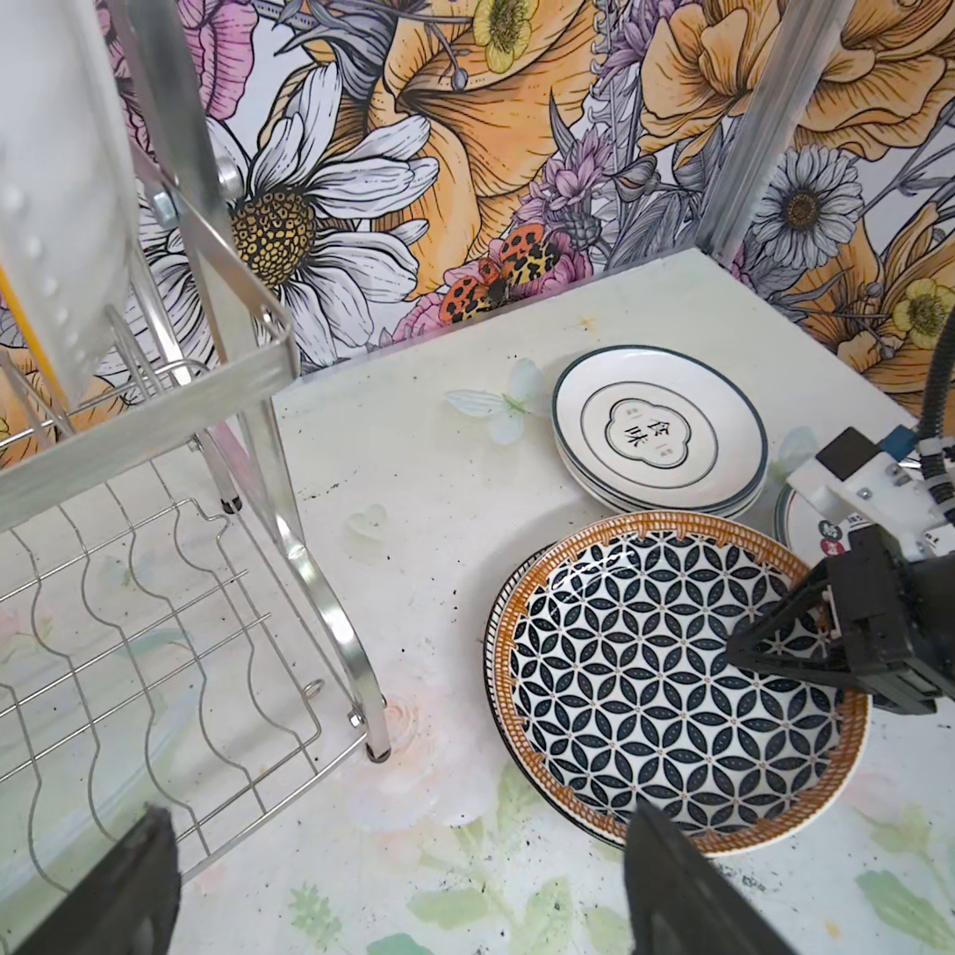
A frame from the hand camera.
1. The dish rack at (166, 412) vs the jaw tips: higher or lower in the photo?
higher
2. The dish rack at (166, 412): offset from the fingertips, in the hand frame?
left 2 inches, up 2 inches, forward 2 inches
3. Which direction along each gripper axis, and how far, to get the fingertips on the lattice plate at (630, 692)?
right 6 inches, down 7 inches, forward 9 inches
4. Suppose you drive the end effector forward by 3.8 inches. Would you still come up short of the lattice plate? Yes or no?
yes
